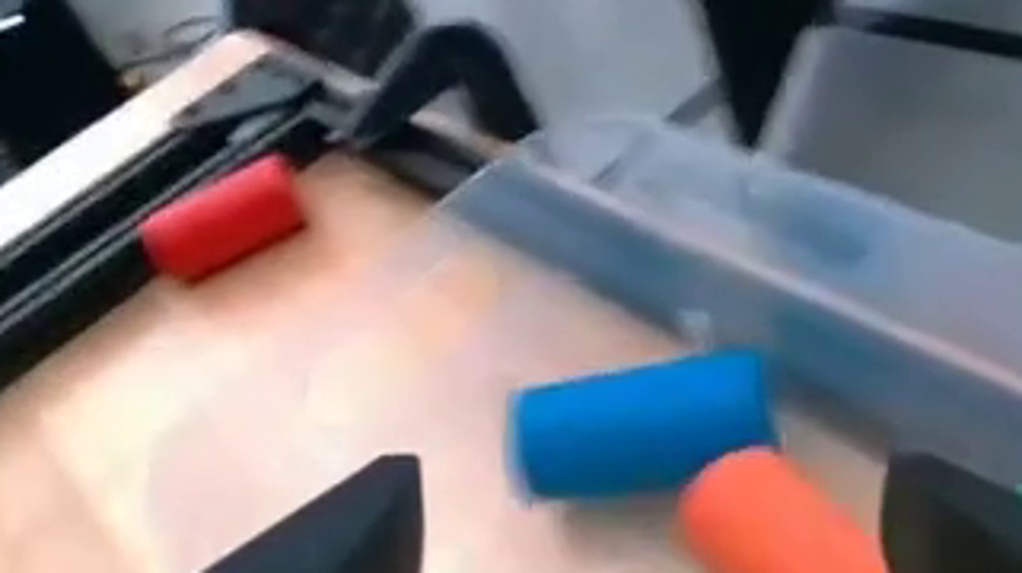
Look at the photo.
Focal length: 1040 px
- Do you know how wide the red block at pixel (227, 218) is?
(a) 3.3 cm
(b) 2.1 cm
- a
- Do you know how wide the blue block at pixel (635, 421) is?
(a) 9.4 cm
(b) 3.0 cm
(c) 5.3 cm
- b
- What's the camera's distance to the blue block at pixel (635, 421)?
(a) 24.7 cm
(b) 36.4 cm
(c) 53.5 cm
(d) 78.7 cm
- a
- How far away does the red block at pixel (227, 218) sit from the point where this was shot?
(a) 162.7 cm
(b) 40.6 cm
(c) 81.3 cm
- b
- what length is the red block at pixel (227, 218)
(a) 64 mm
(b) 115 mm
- a
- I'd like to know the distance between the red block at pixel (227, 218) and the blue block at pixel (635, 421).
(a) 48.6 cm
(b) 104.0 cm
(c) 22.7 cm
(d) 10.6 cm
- c
